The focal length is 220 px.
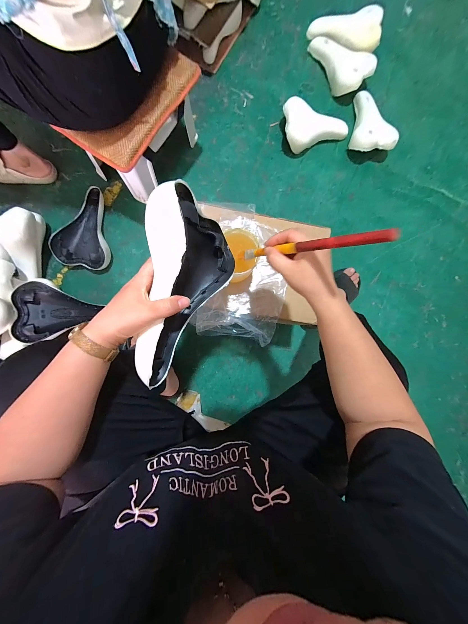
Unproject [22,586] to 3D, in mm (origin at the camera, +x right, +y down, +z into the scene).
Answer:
(-141, 183, 144)

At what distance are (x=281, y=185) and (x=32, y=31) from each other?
2.194ft

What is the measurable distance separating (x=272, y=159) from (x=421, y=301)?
2.553 ft

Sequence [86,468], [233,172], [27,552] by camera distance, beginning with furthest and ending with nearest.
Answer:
[233,172], [86,468], [27,552]

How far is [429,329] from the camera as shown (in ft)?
2.735

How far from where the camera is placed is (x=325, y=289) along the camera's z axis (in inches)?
11.42

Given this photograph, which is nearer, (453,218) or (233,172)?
(233,172)

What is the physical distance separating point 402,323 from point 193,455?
89.5 cm

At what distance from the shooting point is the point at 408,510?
17.9 cm

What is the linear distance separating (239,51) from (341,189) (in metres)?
0.617

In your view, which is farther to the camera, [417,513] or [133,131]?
[133,131]

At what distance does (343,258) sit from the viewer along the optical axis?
0.860m

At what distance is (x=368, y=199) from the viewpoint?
0.820 m

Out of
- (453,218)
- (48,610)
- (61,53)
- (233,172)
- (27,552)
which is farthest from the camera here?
(453,218)

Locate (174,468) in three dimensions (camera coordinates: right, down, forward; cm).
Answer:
(-6.5, 17.0, 23.6)

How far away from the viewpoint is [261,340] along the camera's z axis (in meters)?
0.521

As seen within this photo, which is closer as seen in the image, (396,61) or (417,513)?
(417,513)

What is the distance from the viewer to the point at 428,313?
0.838 metres

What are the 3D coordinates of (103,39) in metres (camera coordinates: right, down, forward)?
(-0.227, -0.476, 0.379)

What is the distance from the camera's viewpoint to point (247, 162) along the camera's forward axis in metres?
0.772

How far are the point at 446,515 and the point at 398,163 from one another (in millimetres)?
1093

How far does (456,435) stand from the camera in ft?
2.656

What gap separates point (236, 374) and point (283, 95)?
1.036 m
